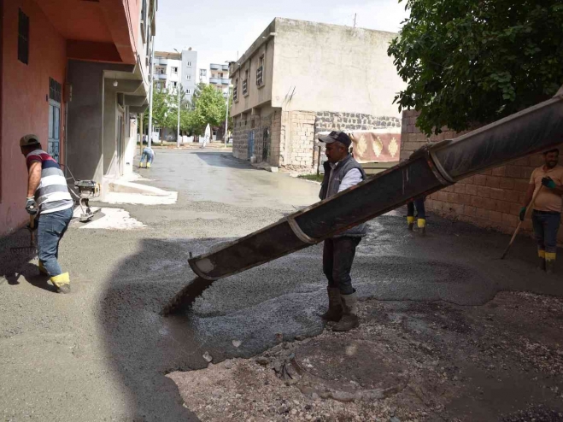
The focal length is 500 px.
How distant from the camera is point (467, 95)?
748cm

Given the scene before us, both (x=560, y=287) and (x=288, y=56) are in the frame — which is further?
(x=288, y=56)

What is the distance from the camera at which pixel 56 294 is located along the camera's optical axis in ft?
16.8

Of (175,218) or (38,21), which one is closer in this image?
(38,21)

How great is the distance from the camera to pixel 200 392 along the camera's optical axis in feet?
10.9

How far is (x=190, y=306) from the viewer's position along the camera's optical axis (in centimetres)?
470

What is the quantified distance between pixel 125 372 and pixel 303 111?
22817 mm

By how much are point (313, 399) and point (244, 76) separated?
3086 cm

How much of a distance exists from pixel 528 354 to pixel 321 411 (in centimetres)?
203

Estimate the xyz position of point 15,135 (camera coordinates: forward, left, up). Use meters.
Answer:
(7.66, 4.01, 1.14)

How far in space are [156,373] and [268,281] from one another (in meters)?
2.50

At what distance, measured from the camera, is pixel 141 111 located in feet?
86.9

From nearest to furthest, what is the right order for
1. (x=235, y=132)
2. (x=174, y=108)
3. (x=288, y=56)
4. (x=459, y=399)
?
1. (x=459, y=399)
2. (x=288, y=56)
3. (x=235, y=132)
4. (x=174, y=108)

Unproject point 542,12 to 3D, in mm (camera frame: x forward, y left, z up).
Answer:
(6343, -3316, 2519)

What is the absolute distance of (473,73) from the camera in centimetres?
706

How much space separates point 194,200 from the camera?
43.2 ft

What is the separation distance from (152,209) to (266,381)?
8.24 m

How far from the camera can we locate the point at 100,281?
563 centimetres

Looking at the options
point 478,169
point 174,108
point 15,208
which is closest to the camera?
point 478,169

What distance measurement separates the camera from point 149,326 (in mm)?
4361

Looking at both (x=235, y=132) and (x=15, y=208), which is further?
(x=235, y=132)

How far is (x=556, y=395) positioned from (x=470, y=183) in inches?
283

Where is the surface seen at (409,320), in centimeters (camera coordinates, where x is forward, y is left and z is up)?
(476, -121, -104)
